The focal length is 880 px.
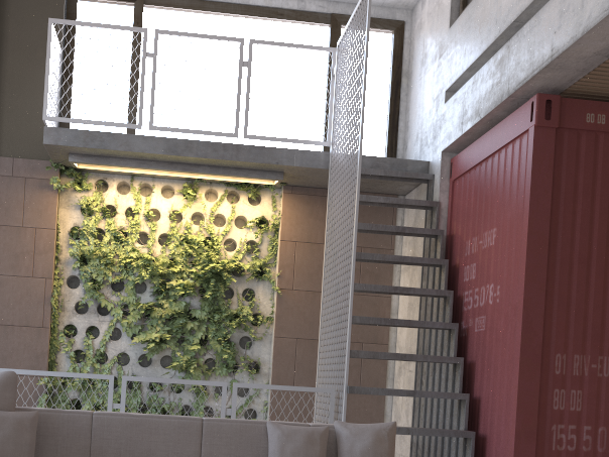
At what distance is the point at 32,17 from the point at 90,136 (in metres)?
1.79

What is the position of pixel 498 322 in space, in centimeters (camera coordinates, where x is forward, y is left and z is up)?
(688, -150, -72)

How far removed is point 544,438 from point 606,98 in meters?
2.55

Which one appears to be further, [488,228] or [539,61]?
[488,228]

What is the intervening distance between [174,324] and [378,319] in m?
2.67

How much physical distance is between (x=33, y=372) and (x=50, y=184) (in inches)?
109

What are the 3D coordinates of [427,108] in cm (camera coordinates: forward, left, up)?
(916, -120, 116)

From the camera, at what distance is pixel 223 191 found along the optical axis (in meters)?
9.50

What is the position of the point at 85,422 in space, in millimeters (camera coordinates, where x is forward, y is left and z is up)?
(4787, 1224, -1066)

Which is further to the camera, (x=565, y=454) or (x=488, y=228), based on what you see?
(x=488, y=228)

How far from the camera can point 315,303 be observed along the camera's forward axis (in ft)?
30.4

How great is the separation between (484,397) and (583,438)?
2.91ft

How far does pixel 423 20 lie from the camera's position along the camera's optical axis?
964cm

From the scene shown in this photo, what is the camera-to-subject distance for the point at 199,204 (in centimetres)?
944

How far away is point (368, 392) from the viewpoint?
22.6ft

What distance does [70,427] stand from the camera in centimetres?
477

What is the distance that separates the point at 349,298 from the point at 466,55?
245 cm

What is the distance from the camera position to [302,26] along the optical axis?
32.7 ft

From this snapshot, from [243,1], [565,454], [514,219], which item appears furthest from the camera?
[243,1]

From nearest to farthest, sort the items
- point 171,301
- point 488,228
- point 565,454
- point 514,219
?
point 565,454 < point 514,219 < point 488,228 < point 171,301

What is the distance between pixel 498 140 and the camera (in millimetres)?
7312

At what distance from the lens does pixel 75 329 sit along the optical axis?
30.2 ft

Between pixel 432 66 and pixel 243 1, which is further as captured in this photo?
pixel 243 1
